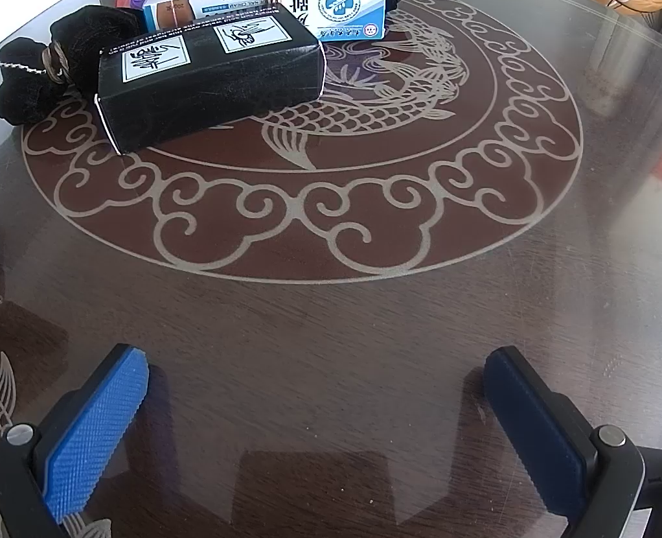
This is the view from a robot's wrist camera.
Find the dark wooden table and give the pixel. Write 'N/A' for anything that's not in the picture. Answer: (372, 347)
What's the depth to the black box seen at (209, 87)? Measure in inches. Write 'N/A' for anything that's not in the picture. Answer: Estimated at 5.8 inches.
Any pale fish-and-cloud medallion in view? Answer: yep
